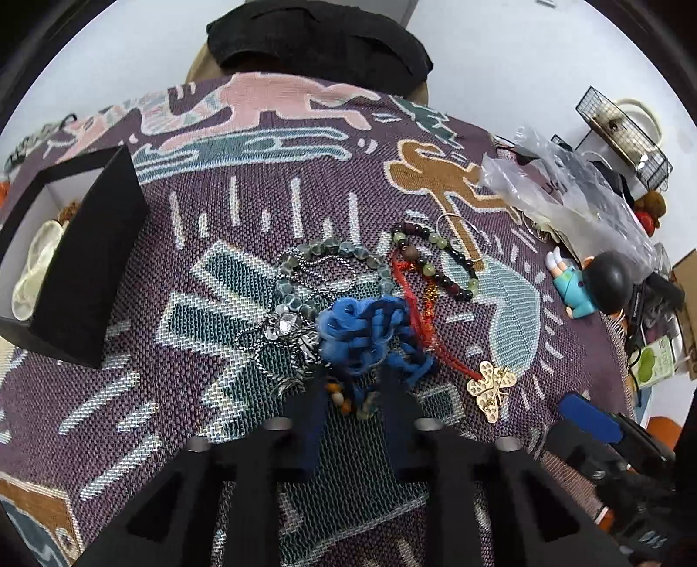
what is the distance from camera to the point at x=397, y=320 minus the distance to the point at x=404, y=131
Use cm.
Estimated -14.8 cm.
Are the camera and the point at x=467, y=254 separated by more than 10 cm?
Yes.
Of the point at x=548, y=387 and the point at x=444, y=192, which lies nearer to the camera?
The point at x=548, y=387 is in front.
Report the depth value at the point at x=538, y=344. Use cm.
About 17.8 cm.
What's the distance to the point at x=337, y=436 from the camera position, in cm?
Somewhere near 11.7 cm.
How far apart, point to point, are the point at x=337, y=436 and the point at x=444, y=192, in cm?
Approximately 23.1 cm.
